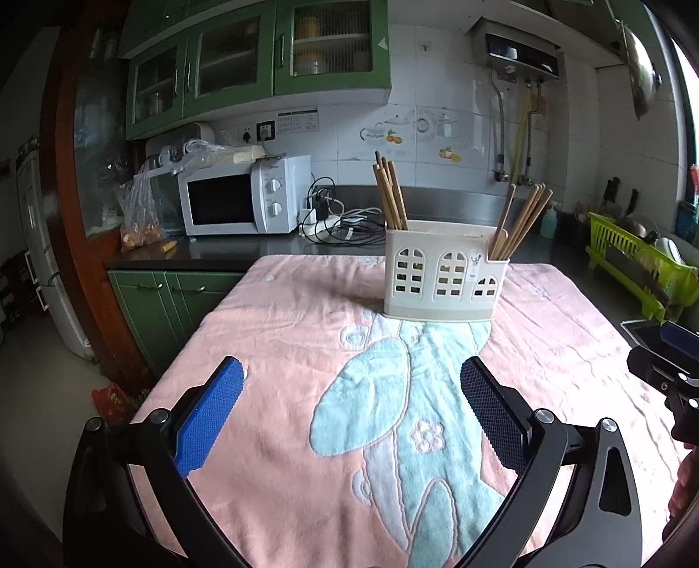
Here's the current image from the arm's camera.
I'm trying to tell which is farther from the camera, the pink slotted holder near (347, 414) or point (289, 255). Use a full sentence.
This photo doesn't show any pink slotted holder.
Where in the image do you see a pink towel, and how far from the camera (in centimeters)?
(280, 332), 38.6 centimetres
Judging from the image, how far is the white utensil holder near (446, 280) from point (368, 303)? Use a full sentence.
The distance from the white utensil holder near (446, 280) to point (368, 303) is 14.2 centimetres.
